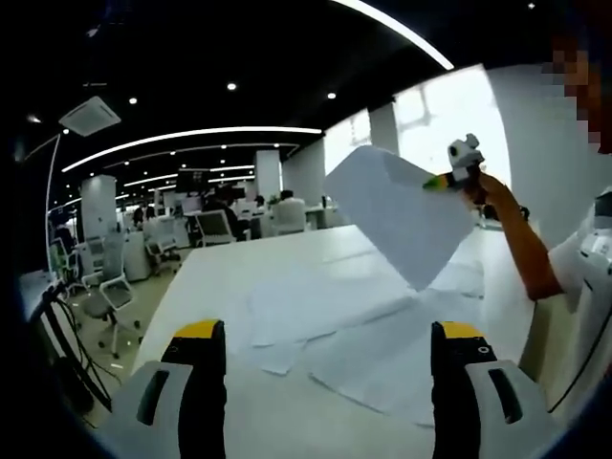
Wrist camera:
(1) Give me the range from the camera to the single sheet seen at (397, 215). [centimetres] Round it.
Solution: 34 centimetres
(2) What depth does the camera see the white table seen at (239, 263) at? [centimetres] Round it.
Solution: 66 centimetres
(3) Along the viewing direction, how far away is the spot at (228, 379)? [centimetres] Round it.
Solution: 18 centimetres
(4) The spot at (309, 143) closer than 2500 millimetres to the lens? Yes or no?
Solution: no
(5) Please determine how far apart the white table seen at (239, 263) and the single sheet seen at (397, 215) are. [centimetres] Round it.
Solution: 56 centimetres
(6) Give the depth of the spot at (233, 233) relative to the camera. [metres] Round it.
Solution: 2.10 metres
